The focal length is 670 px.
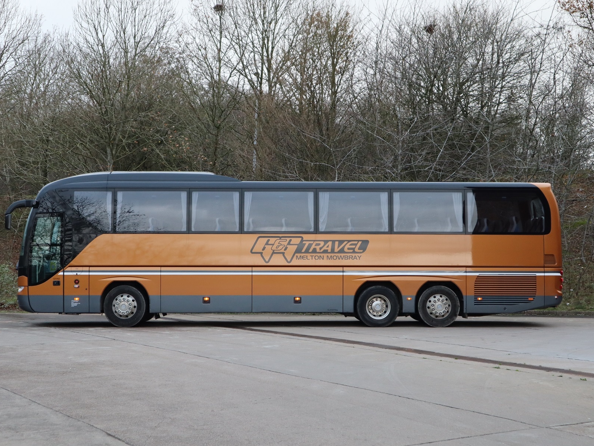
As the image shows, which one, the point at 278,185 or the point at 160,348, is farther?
the point at 278,185

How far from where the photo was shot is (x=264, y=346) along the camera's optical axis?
11.8 m

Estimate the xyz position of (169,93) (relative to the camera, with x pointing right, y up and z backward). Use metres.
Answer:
(-5.67, 5.77, -29.84)

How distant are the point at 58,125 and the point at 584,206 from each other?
21.8 metres

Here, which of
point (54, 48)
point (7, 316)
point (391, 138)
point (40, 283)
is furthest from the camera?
point (54, 48)

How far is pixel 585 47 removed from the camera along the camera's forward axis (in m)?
21.9

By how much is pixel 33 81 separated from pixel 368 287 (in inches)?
1137

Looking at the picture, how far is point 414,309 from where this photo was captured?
15.8 meters

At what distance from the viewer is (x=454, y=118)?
24.3m

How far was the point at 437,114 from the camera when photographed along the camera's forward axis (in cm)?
2431

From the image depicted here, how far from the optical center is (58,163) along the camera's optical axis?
97.0ft

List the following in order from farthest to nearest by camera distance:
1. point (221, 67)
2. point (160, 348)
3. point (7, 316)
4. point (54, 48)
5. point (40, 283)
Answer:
point (54, 48) → point (221, 67) → point (7, 316) → point (40, 283) → point (160, 348)

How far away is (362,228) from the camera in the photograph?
1568 cm

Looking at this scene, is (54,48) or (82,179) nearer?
(82,179)

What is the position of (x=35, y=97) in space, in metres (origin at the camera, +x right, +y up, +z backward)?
(-12.94, 6.22, -33.06)

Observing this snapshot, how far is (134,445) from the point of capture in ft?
17.2

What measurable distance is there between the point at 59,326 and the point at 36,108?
60.9 ft

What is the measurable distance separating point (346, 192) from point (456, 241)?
279cm

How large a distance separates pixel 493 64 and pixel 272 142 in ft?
27.8

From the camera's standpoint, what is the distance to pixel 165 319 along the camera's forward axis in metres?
18.5

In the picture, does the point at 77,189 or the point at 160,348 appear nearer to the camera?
the point at 160,348

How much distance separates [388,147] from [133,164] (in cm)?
1249

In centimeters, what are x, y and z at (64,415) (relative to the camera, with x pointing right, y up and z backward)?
(-217, -179, -622)
